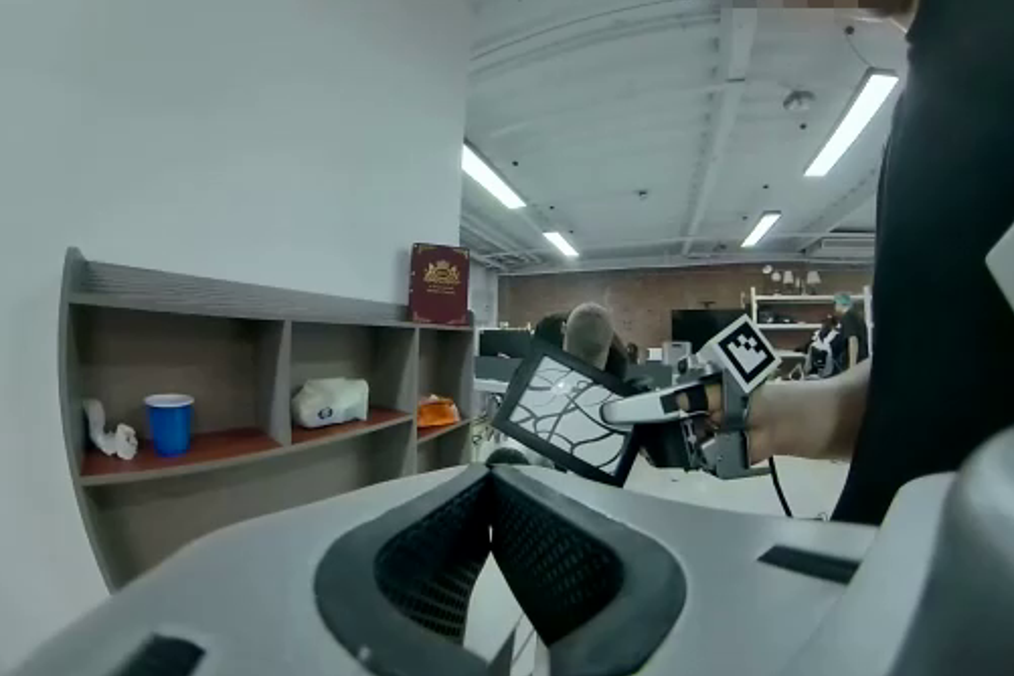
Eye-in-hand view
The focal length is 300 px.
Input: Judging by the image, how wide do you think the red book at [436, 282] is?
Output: About 16.3 cm.
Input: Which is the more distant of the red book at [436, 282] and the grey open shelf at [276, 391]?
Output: My answer is the red book.
